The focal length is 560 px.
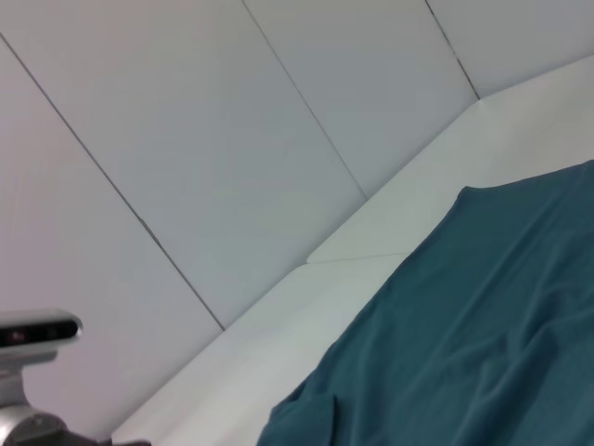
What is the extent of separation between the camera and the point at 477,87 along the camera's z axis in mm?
1219

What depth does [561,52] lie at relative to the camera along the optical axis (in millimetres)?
1040

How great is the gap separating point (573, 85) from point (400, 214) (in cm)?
36.0

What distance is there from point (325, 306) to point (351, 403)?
26.3 cm

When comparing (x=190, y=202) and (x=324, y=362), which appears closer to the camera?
(x=324, y=362)

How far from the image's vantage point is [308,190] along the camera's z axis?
1.039m

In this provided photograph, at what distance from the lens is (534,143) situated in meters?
0.810

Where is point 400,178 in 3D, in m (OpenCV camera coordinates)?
(0.189, -0.090, 1.081)

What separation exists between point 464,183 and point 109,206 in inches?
21.27

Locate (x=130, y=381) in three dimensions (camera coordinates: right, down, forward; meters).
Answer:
(-0.263, 0.239, 0.869)

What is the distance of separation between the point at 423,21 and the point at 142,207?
2.288ft

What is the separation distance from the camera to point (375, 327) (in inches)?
23.46

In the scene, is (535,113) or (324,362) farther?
(535,113)

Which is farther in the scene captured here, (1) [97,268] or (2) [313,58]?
(2) [313,58]

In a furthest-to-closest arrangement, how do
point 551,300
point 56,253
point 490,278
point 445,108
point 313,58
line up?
point 445,108 > point 313,58 > point 56,253 > point 490,278 > point 551,300

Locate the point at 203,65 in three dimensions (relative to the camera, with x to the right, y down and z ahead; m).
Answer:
(-0.166, -0.269, 0.952)

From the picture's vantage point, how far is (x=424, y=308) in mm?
575

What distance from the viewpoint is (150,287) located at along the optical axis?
892mm

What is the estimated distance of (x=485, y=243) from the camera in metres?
0.623

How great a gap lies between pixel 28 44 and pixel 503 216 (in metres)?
0.701

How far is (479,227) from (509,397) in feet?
1.037

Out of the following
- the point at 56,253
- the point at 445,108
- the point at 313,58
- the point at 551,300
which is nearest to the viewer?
the point at 551,300

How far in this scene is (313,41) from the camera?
105.3 cm
